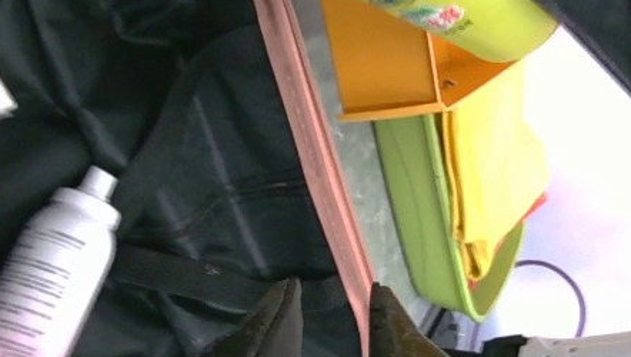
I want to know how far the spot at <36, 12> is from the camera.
33.0 cm
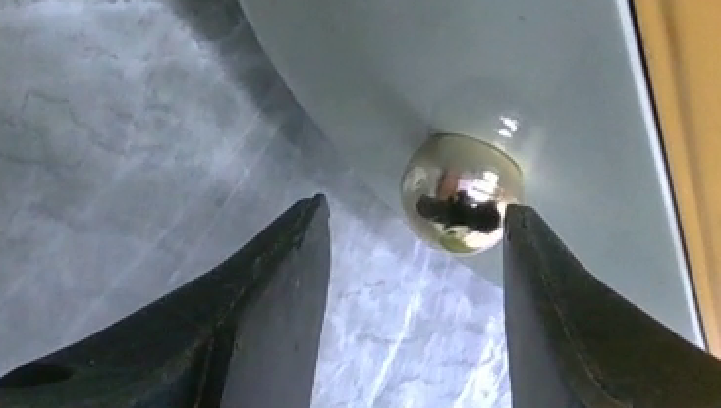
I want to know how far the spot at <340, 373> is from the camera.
25.1 cm
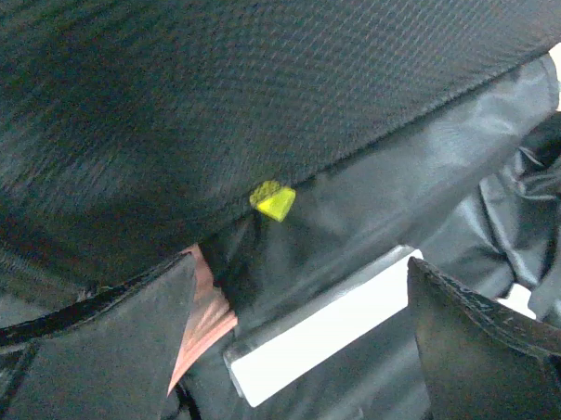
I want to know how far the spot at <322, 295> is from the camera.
28.9 cm
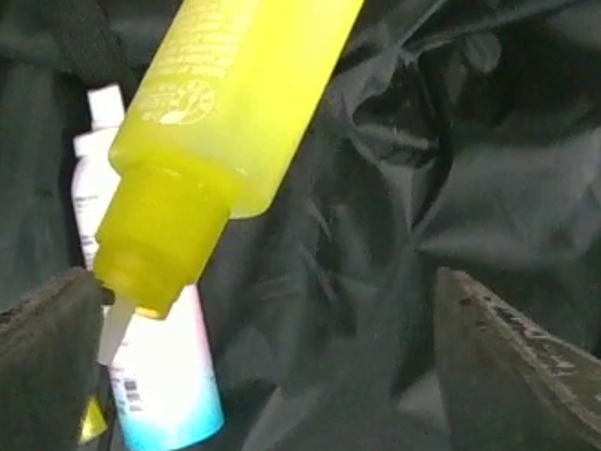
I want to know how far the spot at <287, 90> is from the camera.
17.3 cm
